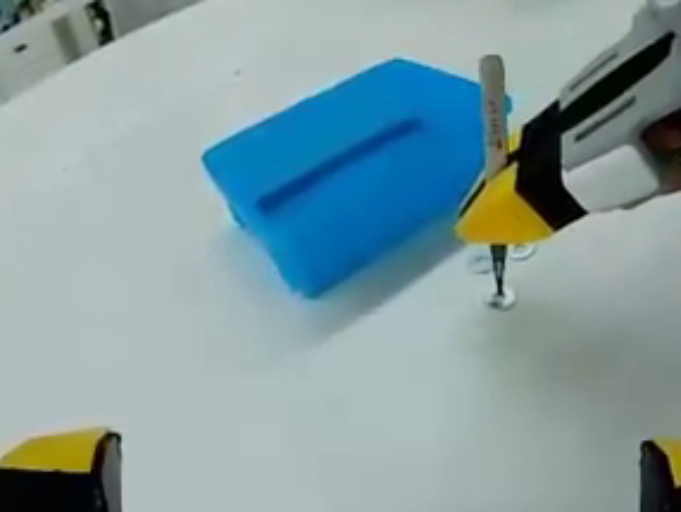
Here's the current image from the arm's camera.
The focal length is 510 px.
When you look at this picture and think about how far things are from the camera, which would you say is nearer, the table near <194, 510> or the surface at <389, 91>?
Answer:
The table near <194, 510>
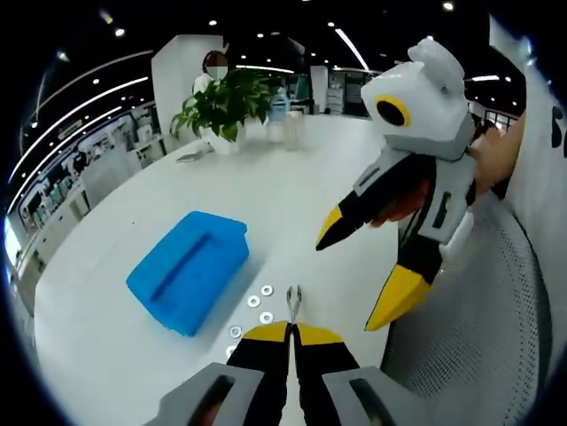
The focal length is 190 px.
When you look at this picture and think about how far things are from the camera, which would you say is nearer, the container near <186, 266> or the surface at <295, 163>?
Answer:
The container near <186, 266>
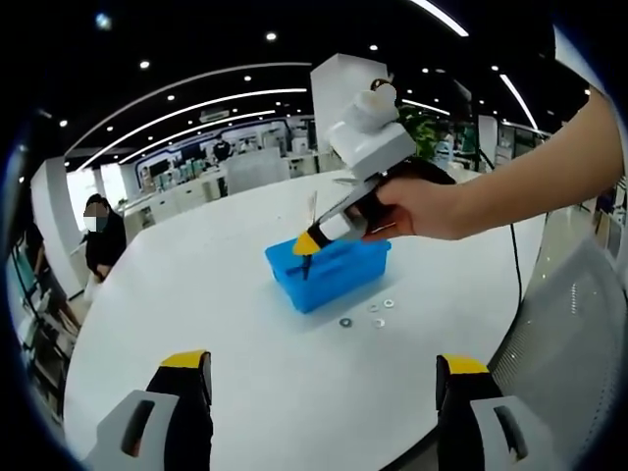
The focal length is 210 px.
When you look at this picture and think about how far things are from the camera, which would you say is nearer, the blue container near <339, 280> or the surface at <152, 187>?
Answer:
The blue container near <339, 280>
